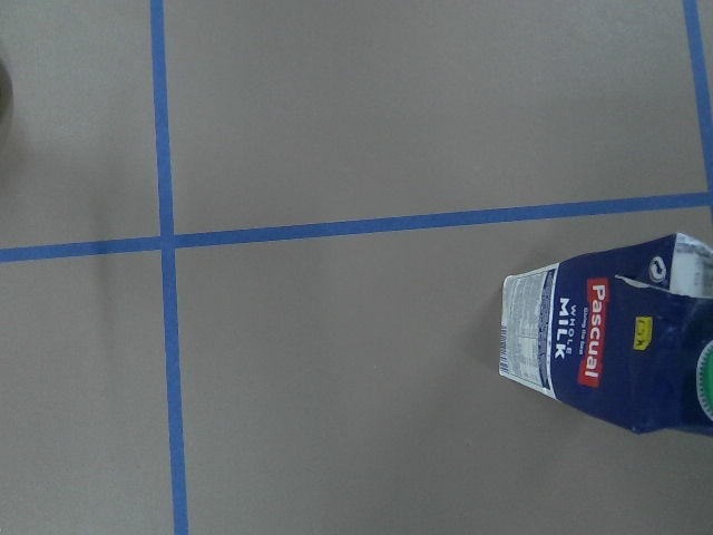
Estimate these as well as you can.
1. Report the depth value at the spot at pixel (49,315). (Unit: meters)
0.380 meters
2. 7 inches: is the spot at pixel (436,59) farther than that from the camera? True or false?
true
